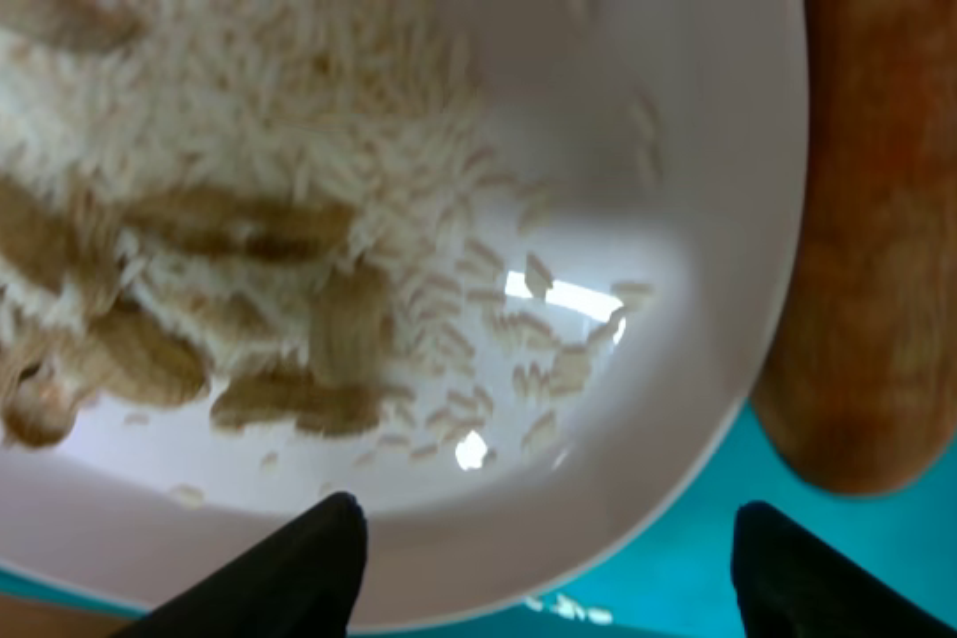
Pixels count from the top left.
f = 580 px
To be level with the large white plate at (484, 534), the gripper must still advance 2.2 centimetres.
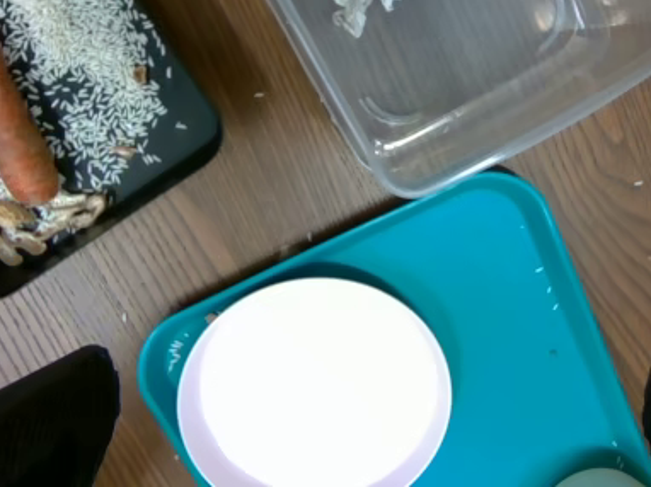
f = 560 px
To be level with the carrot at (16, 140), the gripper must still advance 22.5 centimetres.
